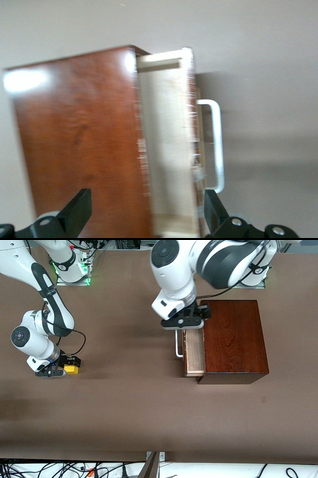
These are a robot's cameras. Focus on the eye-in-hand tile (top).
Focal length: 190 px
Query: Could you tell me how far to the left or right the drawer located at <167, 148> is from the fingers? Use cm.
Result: Right by 2.2 cm.
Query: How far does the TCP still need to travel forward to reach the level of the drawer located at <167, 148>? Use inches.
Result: 7.4 in.
